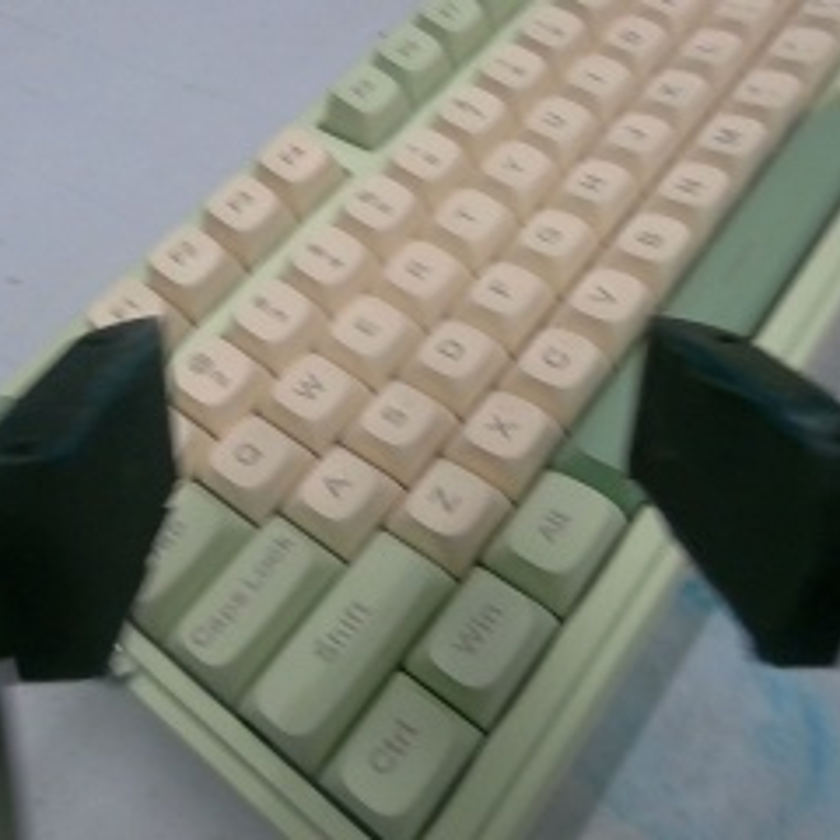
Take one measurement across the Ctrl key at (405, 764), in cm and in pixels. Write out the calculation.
Physical size ≈ 1.6 cm
Edge pixels: (358, 729), (442, 792)
Size in pixels = √((442 - 358)² + (792 - 729)²) = 105 px
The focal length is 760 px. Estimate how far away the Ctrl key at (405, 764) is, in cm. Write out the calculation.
Depth = focal length × physical size / size in pixels = 760 × 1.6 / 105 = 11.6 cm
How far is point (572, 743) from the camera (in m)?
0.128
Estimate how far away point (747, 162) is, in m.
0.173
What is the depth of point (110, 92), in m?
0.286
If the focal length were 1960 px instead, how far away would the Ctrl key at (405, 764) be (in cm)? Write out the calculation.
Depth = focal length × physical size / size in pixels = 1960 × 1.6 / 105 = 29.9 cm
